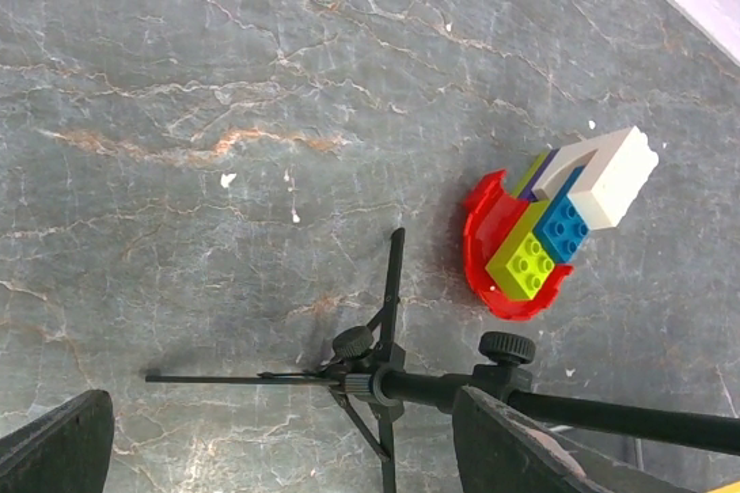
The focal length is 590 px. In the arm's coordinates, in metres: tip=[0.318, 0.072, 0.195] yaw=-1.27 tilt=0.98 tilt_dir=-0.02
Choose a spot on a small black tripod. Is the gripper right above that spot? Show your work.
Small black tripod: at (364, 374)
Where the gripper would land: (136, 372)
Gap right in the image ≈ 0.102 m
Gap up in the image ≈ -0.001 m
Image right, in the arm's axes = (cos(yaw), sin(yaw)) = (cos(-1.27), sin(-1.27)) = (0.296, -0.955)
Image up, in the arm's axes = (-sin(yaw), cos(yaw)) = (0.955, 0.296)
Move = gap right × image right + gap up × image up = 0.102 × (0.296, -0.955) + (-0.001) × (0.955, 0.296) = (0.029, -0.098) m
Goal = tip + move = (0.318, 0.072) + (0.029, -0.098) = (0.347, -0.026) m
Length of the move = √(0.029² + (-0.098)²) = 0.102 m
Lined up (within 0.02 m)? 0.102 ≥ 0.02, so no
